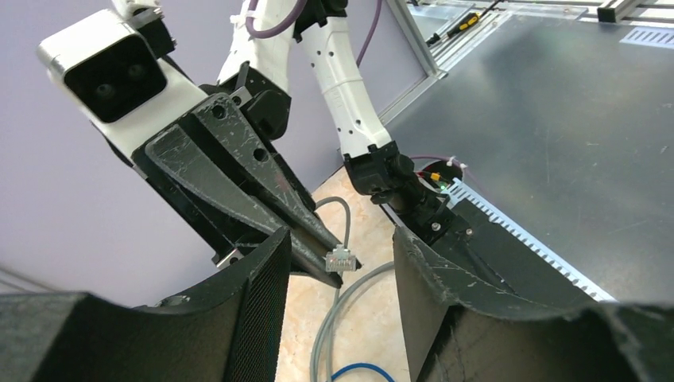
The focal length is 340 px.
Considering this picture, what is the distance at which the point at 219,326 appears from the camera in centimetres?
6.0

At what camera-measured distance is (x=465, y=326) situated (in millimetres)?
64

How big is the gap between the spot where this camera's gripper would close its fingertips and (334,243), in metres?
0.03

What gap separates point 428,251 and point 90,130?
0.77 metres

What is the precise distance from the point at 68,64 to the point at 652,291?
0.50 metres

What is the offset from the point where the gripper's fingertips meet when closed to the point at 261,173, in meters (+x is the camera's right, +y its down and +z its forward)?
(-0.044, -0.029, 0.037)

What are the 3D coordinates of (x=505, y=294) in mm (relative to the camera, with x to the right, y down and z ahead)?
(37, 23, 77)

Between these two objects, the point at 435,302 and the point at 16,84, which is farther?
the point at 16,84

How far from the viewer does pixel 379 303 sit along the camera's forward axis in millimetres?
526

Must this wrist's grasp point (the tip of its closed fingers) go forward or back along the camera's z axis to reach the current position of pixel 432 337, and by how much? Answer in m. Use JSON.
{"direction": "back", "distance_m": 0.064}

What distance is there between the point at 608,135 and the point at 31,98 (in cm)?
94.6

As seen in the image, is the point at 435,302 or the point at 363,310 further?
the point at 363,310

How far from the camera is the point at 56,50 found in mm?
154

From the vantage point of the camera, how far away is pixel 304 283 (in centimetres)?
65.1

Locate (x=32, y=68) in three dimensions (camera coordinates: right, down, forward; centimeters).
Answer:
(-54.1, -21.3, 59.3)

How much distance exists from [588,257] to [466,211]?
0.560 ft

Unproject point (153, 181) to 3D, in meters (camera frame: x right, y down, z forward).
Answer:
(-0.104, -0.006, 0.187)

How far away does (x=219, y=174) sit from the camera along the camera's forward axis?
0.18 m

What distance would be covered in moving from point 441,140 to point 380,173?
0.756 feet

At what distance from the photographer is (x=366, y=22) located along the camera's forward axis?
73.4 cm

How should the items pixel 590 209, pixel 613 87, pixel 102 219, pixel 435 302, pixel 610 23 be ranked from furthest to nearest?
pixel 102 219, pixel 610 23, pixel 613 87, pixel 590 209, pixel 435 302

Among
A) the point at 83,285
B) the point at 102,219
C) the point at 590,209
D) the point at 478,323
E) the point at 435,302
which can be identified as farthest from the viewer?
the point at 83,285

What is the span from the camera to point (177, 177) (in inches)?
7.03

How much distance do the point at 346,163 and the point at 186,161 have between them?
1.166 ft

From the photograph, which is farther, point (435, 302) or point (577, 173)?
point (577, 173)

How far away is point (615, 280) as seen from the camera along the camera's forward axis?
1.197 ft

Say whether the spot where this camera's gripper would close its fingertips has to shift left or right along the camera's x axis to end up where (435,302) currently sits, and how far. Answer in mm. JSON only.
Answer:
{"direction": "right", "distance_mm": 22}
